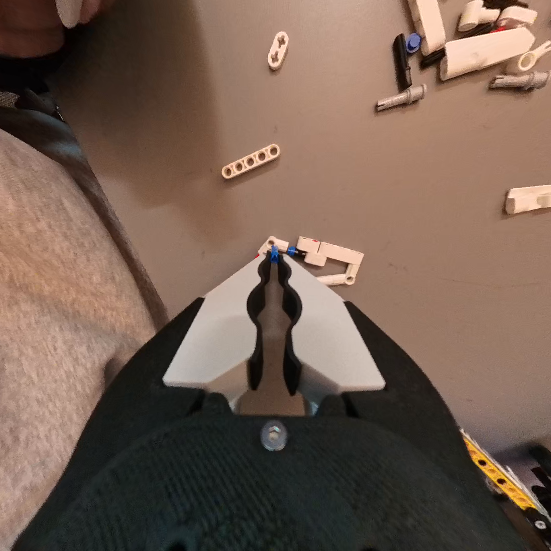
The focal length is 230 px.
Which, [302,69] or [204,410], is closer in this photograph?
[204,410]

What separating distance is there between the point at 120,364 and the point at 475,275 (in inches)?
10.63

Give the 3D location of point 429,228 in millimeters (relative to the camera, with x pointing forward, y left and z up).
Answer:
(156, -104, 32)

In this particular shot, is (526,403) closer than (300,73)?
No

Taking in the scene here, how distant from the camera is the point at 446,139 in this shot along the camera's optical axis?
0.449 feet

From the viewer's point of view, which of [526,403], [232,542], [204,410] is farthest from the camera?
[526,403]

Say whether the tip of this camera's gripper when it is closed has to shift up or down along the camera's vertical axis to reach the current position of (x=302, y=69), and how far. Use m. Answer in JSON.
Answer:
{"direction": "up", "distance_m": 0.102}

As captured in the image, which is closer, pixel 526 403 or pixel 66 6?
pixel 66 6

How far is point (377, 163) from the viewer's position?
145 millimetres

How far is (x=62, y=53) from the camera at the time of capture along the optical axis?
0.442ft

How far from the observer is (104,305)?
168 mm

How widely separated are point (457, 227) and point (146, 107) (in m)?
0.216

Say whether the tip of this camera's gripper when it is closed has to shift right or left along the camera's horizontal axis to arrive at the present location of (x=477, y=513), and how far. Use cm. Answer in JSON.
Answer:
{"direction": "right", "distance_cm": 3.7}

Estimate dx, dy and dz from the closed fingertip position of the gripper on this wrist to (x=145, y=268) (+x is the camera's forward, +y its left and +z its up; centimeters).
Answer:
(3.6, 10.6, -0.9)

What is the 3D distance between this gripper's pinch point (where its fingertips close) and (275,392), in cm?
14.8

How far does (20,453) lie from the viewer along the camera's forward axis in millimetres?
124

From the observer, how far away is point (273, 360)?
21.2 centimetres

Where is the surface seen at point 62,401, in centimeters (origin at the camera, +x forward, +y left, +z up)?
(13.8, 12.7, -7.6)

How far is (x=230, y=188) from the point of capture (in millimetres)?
159

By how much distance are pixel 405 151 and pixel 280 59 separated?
0.089 meters

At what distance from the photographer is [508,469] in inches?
6.99

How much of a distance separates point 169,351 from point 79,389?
0.409 feet

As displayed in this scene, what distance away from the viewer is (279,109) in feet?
0.457

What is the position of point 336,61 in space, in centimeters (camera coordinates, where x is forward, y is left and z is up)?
(12.8, -3.4, 11.9)

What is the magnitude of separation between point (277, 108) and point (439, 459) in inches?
6.68

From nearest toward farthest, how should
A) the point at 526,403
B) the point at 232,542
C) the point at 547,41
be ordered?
the point at 232,542, the point at 547,41, the point at 526,403
